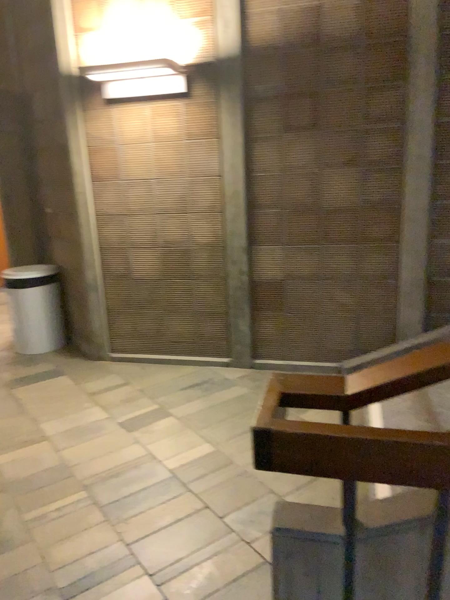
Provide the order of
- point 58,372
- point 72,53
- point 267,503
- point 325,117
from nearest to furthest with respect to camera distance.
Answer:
point 267,503 < point 325,117 < point 72,53 < point 58,372

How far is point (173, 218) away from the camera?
3.70 metres

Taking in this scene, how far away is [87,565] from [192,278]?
2192 mm

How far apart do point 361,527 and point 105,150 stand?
314cm

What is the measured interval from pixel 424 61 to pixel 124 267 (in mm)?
2501

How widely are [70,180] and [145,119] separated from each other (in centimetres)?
77

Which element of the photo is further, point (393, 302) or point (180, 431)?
point (393, 302)

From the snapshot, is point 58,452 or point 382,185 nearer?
point 58,452

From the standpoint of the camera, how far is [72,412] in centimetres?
326

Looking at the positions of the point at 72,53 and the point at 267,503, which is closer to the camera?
the point at 267,503

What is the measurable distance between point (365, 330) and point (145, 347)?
5.66ft

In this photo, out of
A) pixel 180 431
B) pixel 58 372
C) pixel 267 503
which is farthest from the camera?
pixel 58 372

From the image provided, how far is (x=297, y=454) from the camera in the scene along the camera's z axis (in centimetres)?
115

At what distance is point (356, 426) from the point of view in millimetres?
1126

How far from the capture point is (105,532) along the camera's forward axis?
216 centimetres

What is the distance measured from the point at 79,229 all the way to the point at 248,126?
1.57m

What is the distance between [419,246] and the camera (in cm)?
329

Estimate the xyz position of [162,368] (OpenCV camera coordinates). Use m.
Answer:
(-0.49, 0.59, 3.93)

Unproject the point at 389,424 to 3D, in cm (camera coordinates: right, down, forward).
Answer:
(91, 72, 276)

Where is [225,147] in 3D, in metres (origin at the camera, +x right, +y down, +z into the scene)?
(0.01, -1.02, 3.47)

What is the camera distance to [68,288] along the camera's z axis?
4.36 m

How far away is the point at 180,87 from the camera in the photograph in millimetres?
3424

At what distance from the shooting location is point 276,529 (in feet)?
4.71
